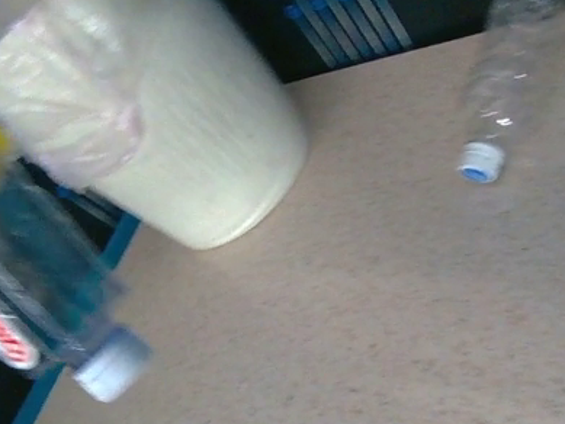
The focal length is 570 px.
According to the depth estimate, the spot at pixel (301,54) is 73.5 cm from the camera.
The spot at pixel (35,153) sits 54.7 cm from the camera.
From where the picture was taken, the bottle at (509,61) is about 45.1 cm away.
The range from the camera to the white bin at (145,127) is 52.5 cm.
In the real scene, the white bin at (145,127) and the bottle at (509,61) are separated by 31.3 cm, point to point.
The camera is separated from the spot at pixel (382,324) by 45.1 cm.
